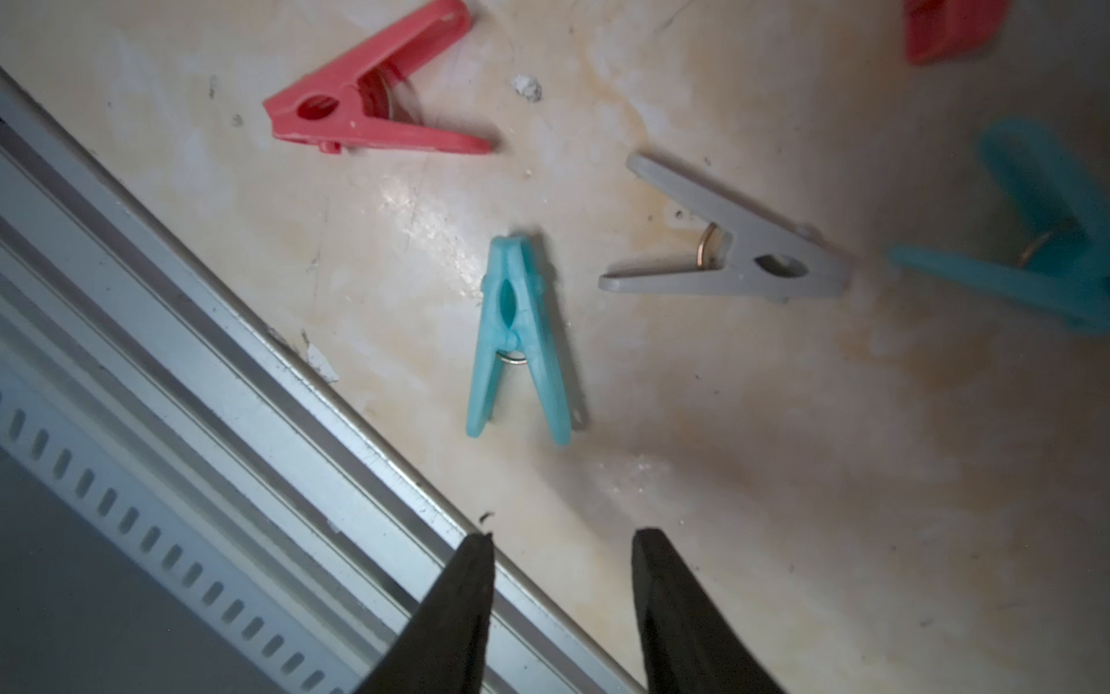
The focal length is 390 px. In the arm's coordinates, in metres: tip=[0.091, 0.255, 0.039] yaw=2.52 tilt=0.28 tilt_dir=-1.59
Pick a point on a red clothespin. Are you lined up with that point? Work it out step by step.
Red clothespin: at (950, 27)
Spot straight below the gripper: (577, 485)
Error right in the picture ≈ 0.073 m
Error up in the picture ≈ 0.109 m
Picture right, in the arm's axes = (cos(yaw), sin(yaw)) = (cos(2.52), sin(2.52)) = (-0.813, 0.582)
Picture up, in the arm's axes = (-sin(yaw), cos(yaw)) = (-0.582, -0.813)
Move = error right * picture right + error up * picture up = 0.073 * (-0.813, 0.582) + 0.109 * (-0.582, -0.813) = (-0.123, -0.046) m
Goal = tip + move = (0.091, 0.255) + (-0.123, -0.046) = (-0.032, 0.209) m
Length of the move = sqrt((-0.123)^2 + (-0.046)^2) = 0.131 m
Lined up (within 0.02 m)? 0.131 >= 0.02, so no
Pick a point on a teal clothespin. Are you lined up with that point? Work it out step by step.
Teal clothespin: at (514, 328)
Spot straight below the gripper: (577, 485)
Error right in the picture ≈ -0.016 m
Error up in the picture ≈ 0.050 m
Picture right, in the arm's axes = (cos(yaw), sin(yaw)) = (cos(2.52), sin(2.52)) = (-0.813, 0.582)
Picture up, in the arm's axes = (-sin(yaw), cos(yaw)) = (-0.582, -0.813)
Move = error right * picture right + error up * picture up = -0.016 * (-0.813, 0.582) + 0.050 * (-0.582, -0.813) = (-0.016, -0.050) m
Goal = tip + move = (0.091, 0.255) + (-0.016, -0.050) = (0.075, 0.205) m
Length of the move = sqrt((-0.016)^2 + (-0.050)^2) = 0.052 m
Lined up (within 0.02 m)? 0.052 >= 0.02, so no
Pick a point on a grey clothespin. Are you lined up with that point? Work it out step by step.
Grey clothespin: at (776, 266)
Spot straight below the gripper: (577, 485)
Error right in the picture ≈ 0.051 m
Error up in the picture ≈ 0.066 m
Picture right, in the arm's axes = (cos(yaw), sin(yaw)) = (cos(2.52), sin(2.52)) = (-0.813, 0.582)
Picture up, in the arm's axes = (-sin(yaw), cos(yaw)) = (-0.582, -0.813)
Move = error right * picture right + error up * picture up = 0.051 * (-0.813, 0.582) + 0.066 * (-0.582, -0.813) = (-0.080, -0.024) m
Goal = tip + move = (0.091, 0.255) + (-0.080, -0.024) = (0.011, 0.231) m
Length of the move = sqrt((-0.080)^2 + (-0.024)^2) = 0.084 m
Lined up (within 0.02 m)? 0.084 >= 0.02, so no
